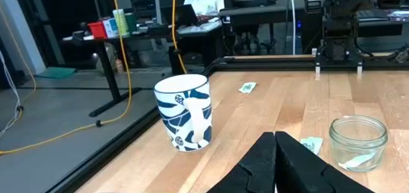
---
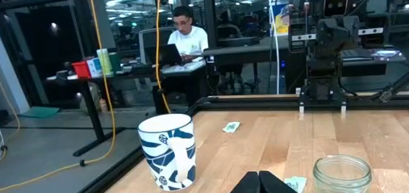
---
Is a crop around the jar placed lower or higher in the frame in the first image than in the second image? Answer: higher
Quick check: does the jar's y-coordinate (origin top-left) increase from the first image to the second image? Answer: yes
